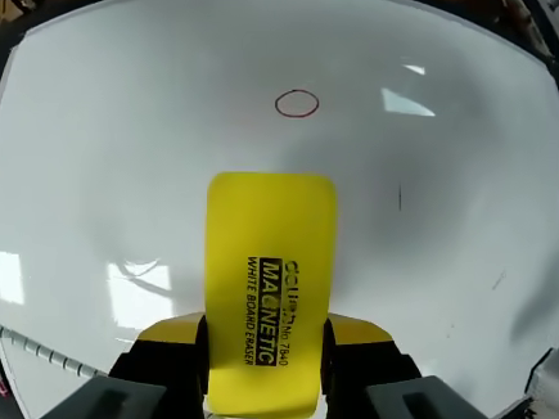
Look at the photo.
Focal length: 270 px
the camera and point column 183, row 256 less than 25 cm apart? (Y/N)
Y

